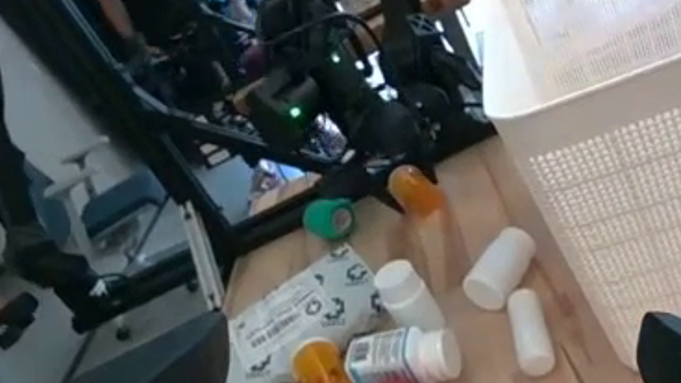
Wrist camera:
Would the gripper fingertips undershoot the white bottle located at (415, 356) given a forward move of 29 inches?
no

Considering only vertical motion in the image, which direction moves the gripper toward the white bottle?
down

